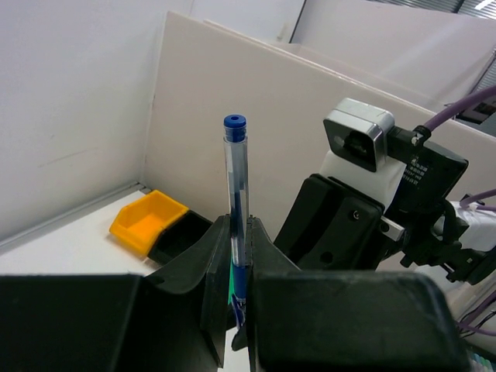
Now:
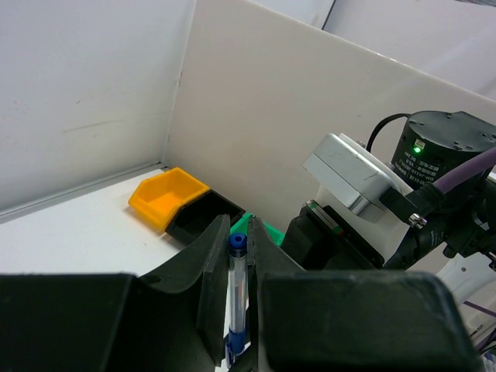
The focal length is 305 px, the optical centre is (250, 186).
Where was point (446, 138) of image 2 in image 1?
moved
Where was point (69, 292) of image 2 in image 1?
on the gripper
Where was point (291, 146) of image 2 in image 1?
[264, 163]
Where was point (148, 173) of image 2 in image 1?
[127, 197]
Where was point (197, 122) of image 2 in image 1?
[173, 142]
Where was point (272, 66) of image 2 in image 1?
[241, 89]
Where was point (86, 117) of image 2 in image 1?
[62, 150]
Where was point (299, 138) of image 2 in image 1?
[271, 155]
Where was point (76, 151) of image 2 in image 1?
[54, 183]
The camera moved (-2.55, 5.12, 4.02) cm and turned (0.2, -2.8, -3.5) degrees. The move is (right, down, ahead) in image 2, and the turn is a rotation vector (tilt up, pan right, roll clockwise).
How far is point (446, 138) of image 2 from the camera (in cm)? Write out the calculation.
Same point in image 1: it moved, so can't triangulate
Depth by eye ~ 19.5 cm
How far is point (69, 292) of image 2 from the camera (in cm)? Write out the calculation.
Same point in image 1: it moves with the camera, so can't triangulate
Depth by eye ~ 3.2 cm
